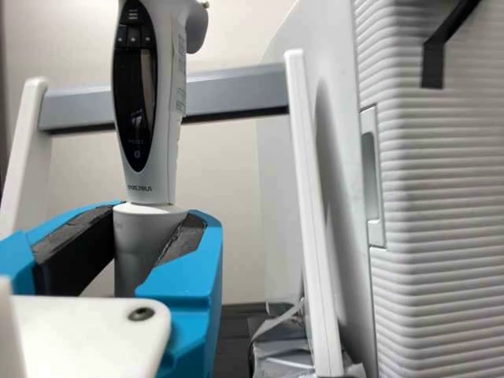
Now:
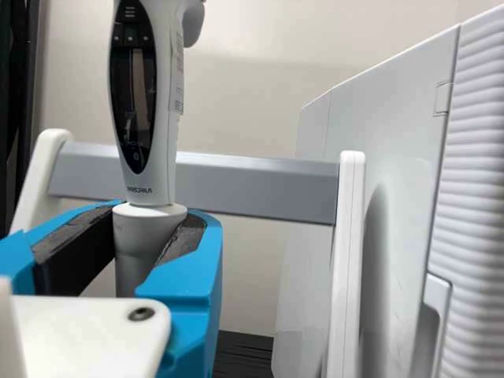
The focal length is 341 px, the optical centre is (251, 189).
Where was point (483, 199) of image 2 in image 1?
[386, 31]
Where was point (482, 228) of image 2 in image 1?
[389, 52]
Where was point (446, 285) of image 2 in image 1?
[375, 110]
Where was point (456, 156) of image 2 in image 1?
[364, 13]
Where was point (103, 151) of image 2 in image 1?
[83, 89]
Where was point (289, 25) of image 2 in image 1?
[234, 22]
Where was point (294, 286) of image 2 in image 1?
[274, 220]
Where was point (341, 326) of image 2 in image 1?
[306, 176]
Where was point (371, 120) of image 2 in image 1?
[307, 35]
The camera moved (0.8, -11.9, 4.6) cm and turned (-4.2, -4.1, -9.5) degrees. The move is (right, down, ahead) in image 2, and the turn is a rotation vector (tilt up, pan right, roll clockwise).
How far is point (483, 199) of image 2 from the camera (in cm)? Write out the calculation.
Same point in image 1: (386, 31)
Lens distortion: small
Corrected for the turn = (386, 31) rotated by (4.2, 4.1, 9.5) degrees = (449, 22)
Shift in y = 22 - 199 = -177 px
Pixels from centre = 22 - 189 = -167 px
Depth = (focal length * move down - pixels from centre * move ahead) / shift = (341 * (-11.9) - (-167) * 4.6) / (-177) = (-4057.9 - (-768.2)) / (-177) = -3289.7 / (-177) = 18.6 cm
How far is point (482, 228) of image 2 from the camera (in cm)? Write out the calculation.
Same point in image 1: (389, 52)
Lens distortion: small
Corrected for the turn = (389, 52) rotated by (4.2, 4.1, 9.5) degrees = (448, 45)
Shift in y = 45 - 228 = -183 px
Pixels from centre = 45 - 189 = -144 px
Depth = (focal length * move down - pixels from centre * move ahead) / shift = (341 * (-11.9) - (-144) * 4.6) / (-183) = (-4057.9 - (-662.4)) / (-183) = -3395.5 / (-183) = 18.6 cm
